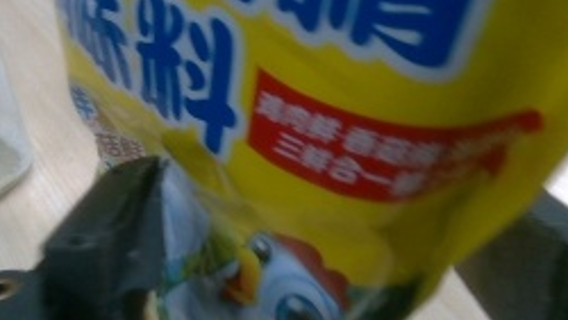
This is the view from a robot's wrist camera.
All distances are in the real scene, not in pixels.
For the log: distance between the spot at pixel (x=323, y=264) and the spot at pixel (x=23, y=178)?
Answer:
19.1 cm
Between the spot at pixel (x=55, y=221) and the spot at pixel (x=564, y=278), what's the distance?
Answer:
18.3 cm
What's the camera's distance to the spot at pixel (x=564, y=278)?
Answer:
6.9 cm
